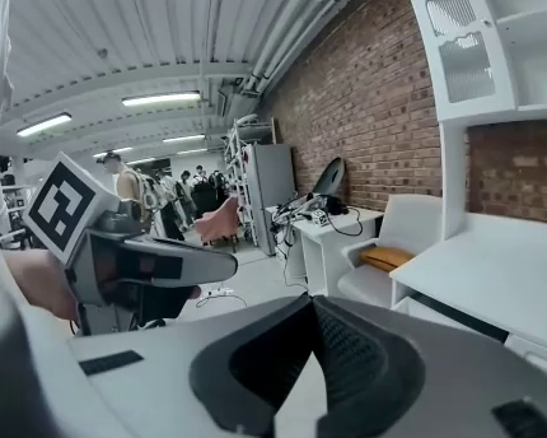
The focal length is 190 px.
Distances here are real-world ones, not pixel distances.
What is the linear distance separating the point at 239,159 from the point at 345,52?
199.4 centimetres

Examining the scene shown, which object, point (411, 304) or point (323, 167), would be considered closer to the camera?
point (411, 304)

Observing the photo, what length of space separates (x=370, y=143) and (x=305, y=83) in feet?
4.036

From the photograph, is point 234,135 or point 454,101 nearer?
point 454,101

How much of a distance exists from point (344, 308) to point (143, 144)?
582.0cm

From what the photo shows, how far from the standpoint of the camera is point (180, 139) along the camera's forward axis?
458.3 centimetres

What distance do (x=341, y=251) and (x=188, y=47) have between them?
2.997 m

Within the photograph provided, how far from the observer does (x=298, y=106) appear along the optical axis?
2.162 meters

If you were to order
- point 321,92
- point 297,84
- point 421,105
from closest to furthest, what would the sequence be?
point 421,105
point 321,92
point 297,84

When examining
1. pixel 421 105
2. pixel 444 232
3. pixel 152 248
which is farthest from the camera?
pixel 421 105

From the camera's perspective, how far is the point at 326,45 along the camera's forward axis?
1396mm

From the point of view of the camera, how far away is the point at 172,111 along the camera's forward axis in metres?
3.766

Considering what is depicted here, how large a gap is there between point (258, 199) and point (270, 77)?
1.724 metres

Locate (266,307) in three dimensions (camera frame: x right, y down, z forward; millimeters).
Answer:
(-4, 45, 96)

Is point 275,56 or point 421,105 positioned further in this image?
point 275,56

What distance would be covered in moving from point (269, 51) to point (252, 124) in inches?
46.63

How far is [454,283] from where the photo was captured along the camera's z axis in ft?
1.298

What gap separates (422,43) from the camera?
2.070ft

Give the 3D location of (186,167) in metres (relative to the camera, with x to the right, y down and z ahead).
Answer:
(-2.230, -1.257, 4.734)

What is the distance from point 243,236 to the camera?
3.616m

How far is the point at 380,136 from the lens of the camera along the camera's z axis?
3.751 ft

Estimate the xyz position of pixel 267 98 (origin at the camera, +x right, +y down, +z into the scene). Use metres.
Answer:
(-0.165, -2.125, 3.106)

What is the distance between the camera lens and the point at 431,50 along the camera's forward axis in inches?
16.82
